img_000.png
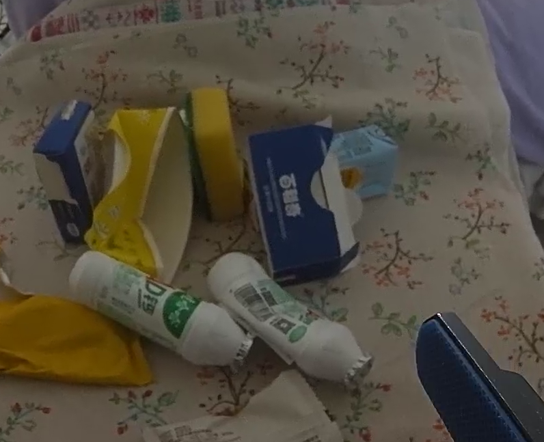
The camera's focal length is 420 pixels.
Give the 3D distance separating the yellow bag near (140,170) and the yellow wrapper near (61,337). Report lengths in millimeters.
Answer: 123 millimetres
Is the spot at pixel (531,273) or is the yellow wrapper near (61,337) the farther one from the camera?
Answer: the spot at pixel (531,273)
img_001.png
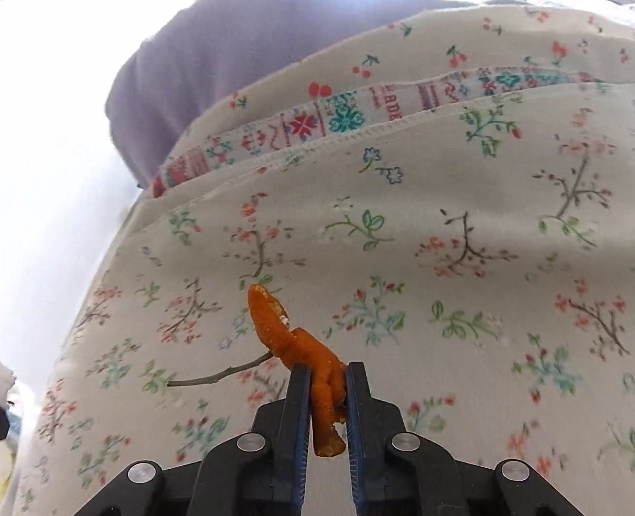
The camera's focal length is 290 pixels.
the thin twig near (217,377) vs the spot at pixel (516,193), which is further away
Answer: the thin twig near (217,377)
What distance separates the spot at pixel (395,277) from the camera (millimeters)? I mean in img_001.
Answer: 229 millimetres
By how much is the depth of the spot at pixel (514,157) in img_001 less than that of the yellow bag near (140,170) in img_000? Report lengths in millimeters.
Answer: 122 millimetres
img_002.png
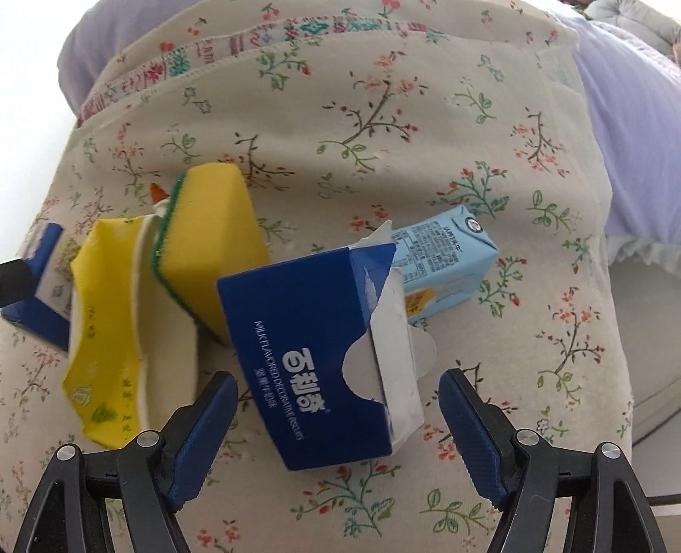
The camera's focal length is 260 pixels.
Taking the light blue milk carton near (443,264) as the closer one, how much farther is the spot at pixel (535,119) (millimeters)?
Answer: 40 millimetres
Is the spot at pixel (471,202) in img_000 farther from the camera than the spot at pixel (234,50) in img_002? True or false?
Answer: true
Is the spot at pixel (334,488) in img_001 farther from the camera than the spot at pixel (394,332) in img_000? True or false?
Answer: false
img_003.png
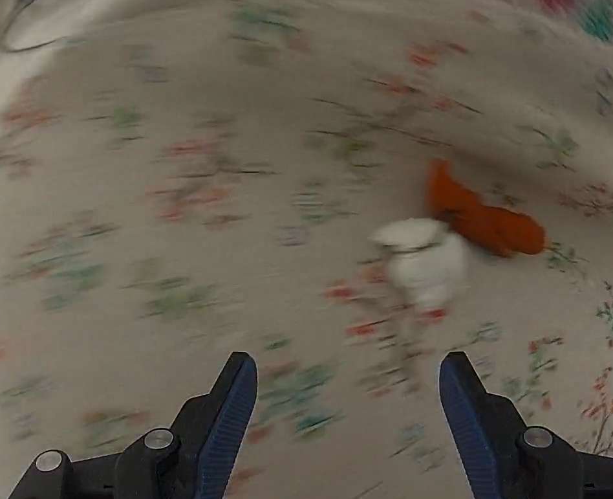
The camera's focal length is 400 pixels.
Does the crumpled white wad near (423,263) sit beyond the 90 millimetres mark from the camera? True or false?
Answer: true
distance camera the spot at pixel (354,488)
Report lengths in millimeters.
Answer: 142 millimetres
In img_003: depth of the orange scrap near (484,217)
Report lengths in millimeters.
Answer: 180 millimetres
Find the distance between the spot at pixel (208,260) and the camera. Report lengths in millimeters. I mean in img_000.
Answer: 349 millimetres
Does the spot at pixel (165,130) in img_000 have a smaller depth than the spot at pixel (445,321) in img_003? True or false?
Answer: false
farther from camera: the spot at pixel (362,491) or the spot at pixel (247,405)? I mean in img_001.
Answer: the spot at pixel (247,405)
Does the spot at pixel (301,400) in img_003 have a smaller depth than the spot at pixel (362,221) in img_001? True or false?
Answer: true
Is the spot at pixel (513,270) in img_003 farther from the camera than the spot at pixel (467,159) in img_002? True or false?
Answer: true
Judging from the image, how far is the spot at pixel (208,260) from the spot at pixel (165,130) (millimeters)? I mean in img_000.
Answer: 101 millimetres
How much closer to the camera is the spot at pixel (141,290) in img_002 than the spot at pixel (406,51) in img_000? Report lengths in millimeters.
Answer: 320 millimetres
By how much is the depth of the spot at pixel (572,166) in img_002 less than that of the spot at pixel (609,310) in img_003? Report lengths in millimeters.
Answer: 33 millimetres
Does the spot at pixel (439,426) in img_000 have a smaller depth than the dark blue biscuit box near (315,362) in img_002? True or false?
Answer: false
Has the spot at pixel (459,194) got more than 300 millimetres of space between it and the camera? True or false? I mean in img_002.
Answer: false
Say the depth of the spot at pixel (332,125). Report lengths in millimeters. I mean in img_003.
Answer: 185 millimetres
